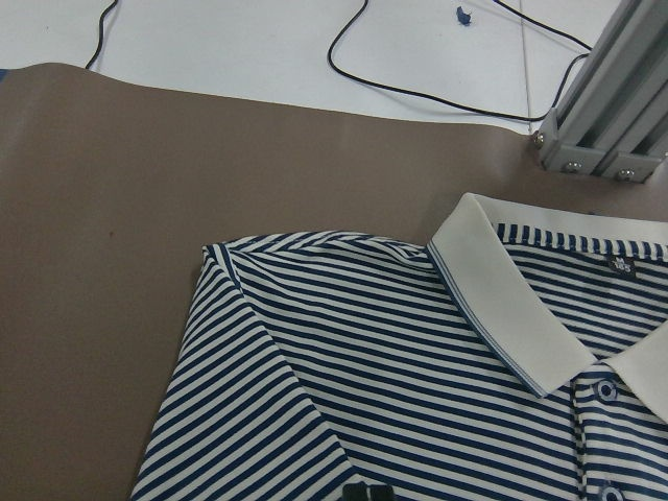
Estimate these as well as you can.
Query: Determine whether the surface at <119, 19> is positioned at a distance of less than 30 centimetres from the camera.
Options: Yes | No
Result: No
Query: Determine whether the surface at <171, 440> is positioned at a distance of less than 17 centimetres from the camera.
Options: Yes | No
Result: No
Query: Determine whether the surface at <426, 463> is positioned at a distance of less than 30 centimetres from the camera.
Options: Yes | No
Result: Yes
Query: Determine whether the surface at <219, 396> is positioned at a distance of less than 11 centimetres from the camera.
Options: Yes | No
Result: No
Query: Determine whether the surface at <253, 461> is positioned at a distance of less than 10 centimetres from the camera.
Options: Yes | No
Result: No
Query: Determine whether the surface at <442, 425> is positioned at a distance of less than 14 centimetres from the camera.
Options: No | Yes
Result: No
